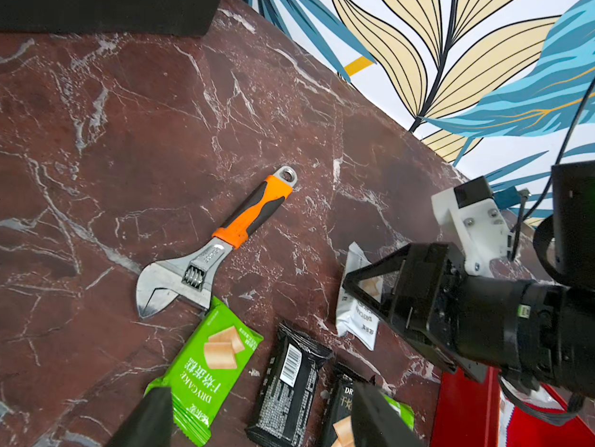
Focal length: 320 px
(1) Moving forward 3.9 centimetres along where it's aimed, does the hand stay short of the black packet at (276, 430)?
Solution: Yes
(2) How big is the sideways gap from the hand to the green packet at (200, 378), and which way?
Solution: About 4.2 centimetres to the left, I think.
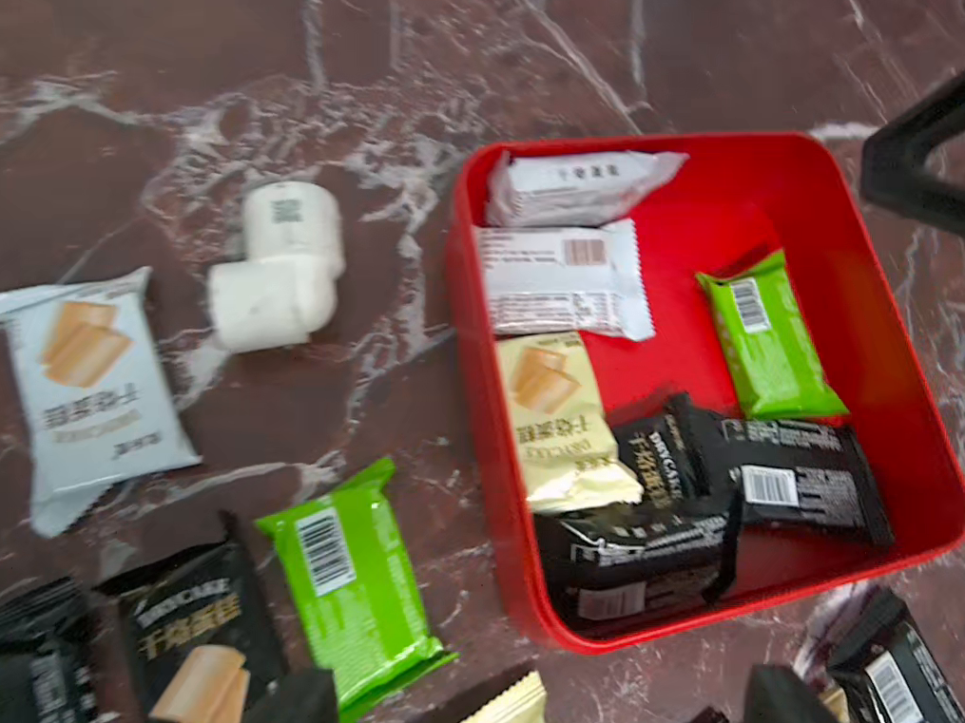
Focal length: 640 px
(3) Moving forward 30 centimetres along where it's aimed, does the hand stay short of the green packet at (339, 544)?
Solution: No
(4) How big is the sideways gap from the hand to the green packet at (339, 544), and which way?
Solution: About 7.3 centimetres to the left, I think.
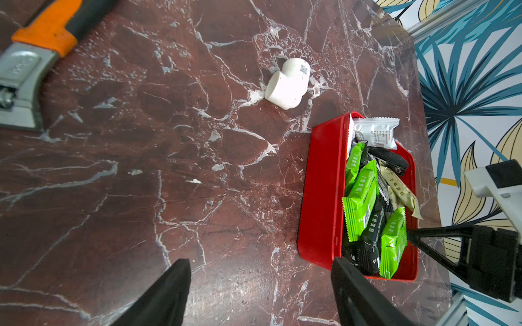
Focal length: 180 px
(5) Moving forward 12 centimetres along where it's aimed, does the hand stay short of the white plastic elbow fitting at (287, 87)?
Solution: Yes
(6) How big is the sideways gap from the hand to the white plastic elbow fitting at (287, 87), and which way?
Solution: About 3.2 centimetres to the right, I think.
